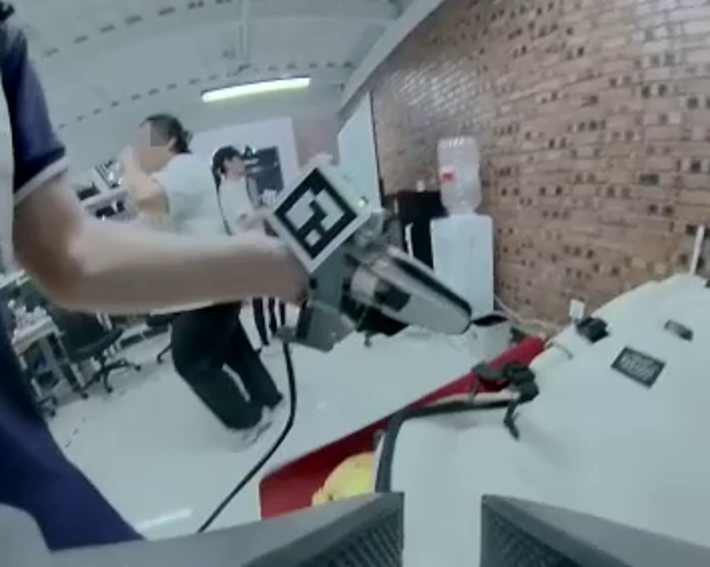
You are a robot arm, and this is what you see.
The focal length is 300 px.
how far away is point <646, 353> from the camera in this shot about 18.1 cm
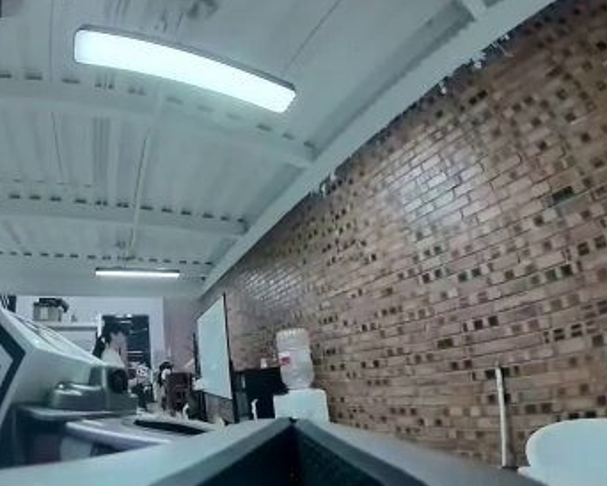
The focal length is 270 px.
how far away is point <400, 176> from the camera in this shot about 160.7 cm
